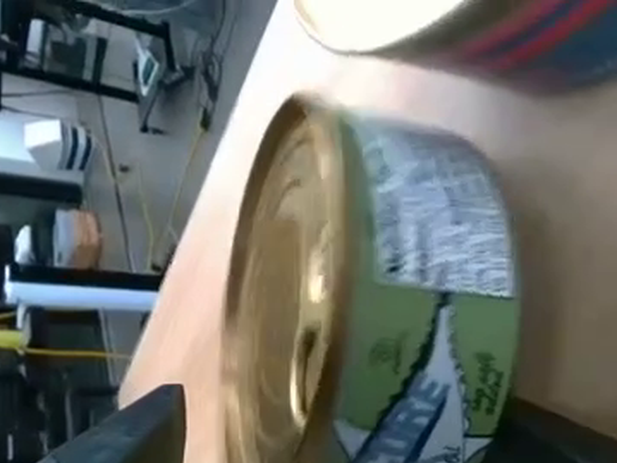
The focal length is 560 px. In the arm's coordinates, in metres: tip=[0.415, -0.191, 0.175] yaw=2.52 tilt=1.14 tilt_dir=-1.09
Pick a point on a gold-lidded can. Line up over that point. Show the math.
Gold-lidded can: at (366, 386)
Spot straight below the gripper: (330, 404)
Error right in the image ≈ 0.025 m
Error up in the image ≈ 0.005 m
Image right, in the arm's axes = (cos(yaw), sin(yaw)) = (cos(2.52), sin(2.52)) = (-0.813, 0.582)
Image up, in the arm's axes = (-sin(yaw), cos(yaw)) = (-0.582, -0.813)
Move = error right × image right + error up × image up = 0.025 × (-0.813, 0.582) + 0.005 × (-0.582, -0.813) = (-0.023, 0.010) m
Target = tip + move = (0.415, -0.191) + (-0.023, 0.010) = (0.392, -0.181) m
Distance to move = √((-0.023)² + 0.010²) = 0.025 m
Lined up before the move (within 0.02 m)? 0.025 ≥ 0.02, so no
